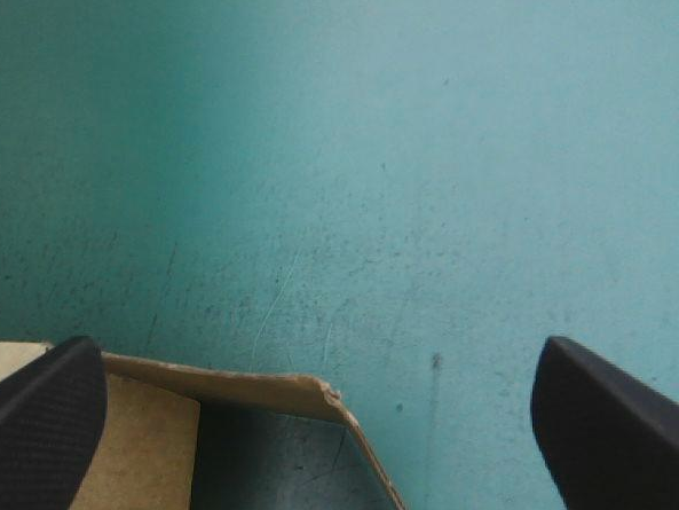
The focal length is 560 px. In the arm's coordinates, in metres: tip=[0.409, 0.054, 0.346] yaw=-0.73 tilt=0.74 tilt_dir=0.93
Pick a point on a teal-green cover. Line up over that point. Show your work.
Teal-green cover: at (346, 151)
Going straight down, the gripper lands at: (340, 427)
Offset right in the image ≈ 0.004 m
Offset up in the image ≈ 0.198 m
Image right, in the arm's axes = (cos(yaw), sin(yaw)) = (cos(-0.73), sin(-0.73)) = (0.745, -0.667)
Image up, in the arm's axes = (-sin(yaw), cos(yaw)) = (0.667, 0.745)
Move = offset right × image right + offset up × image up = 0.004 × (0.745, -0.667) + 0.198 × (0.667, 0.745) = (0.135, 0.145) m
Goal = tip + move = (0.409, 0.054) + (0.135, 0.145) = (0.544, 0.199) m
Distance to move = √(0.135² + 0.145²) = 0.198 m
Lined up before the move (within 0.02 m)? 0.198 ≥ 0.02, so no
